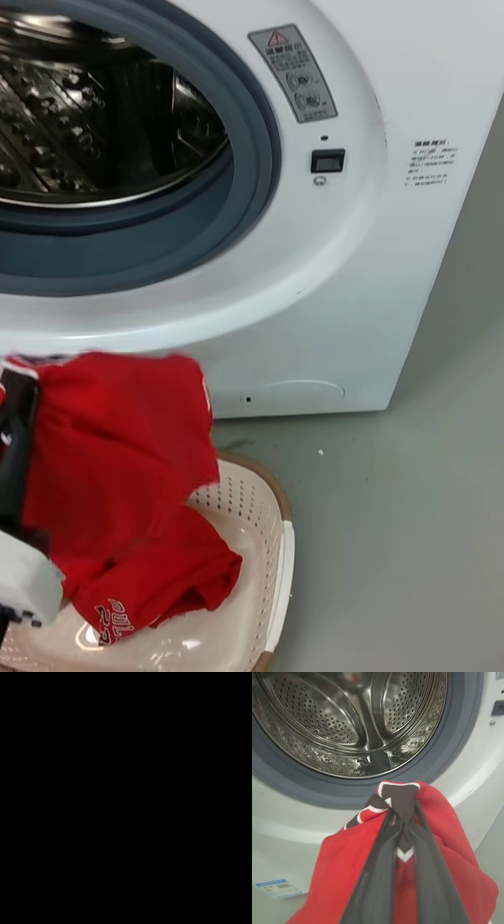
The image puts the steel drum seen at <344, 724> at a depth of 24.2 inches.
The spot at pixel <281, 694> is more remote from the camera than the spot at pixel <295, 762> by 7.9 inches.
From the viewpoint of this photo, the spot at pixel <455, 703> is 9.2 inches away.
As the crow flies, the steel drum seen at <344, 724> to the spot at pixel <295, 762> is 13.1 inches.
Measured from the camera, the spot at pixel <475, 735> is 10.0 inches away.
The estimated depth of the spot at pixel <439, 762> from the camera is 11.1 inches.
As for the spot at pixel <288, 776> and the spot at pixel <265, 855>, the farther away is the spot at pixel <265, 855>.
